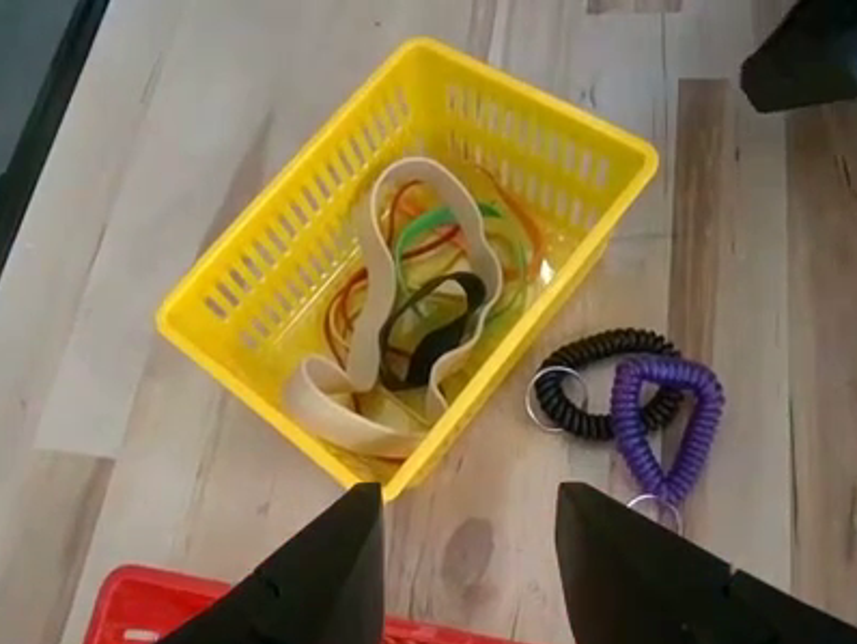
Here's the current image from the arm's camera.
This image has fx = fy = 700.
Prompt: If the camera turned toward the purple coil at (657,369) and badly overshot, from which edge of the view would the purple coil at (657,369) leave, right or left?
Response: left

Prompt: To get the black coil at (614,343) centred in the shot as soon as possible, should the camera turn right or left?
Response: right

